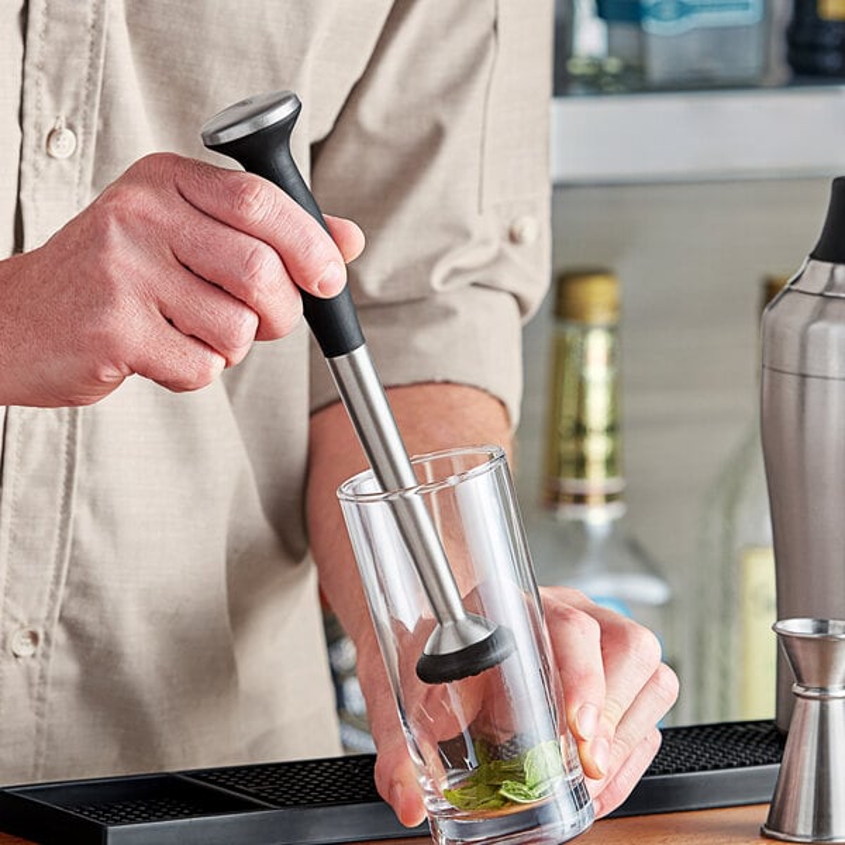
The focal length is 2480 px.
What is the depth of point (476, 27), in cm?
111.0
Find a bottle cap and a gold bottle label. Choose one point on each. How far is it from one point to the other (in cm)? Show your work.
Bottle cap: pixel (587, 296), depth ≈ 131.7 cm
Gold bottle label: pixel (583, 417), depth ≈ 134.0 cm
Offset in the image plane ≈ 6.4 cm
Depth offset = 134.0 - 131.7 = 2.3 cm
Total distance = sqrt(offset in the image plane^2 + depth offset^2) = sqrt(6.4^2 + 2.3^2) = 6.8 cm
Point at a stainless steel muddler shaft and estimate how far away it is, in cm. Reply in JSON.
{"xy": [362, 399], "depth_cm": 83.3}
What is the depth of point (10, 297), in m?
0.880
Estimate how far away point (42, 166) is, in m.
1.006
